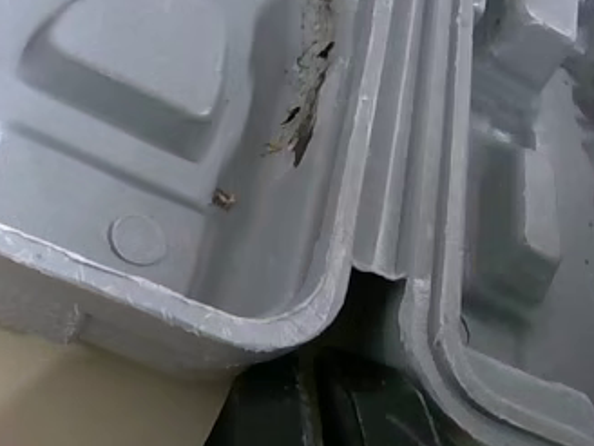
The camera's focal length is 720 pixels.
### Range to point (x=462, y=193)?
10.2 centimeters

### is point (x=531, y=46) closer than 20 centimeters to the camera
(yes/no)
yes

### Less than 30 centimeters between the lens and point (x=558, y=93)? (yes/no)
yes

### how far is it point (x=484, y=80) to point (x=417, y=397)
8.9 centimeters

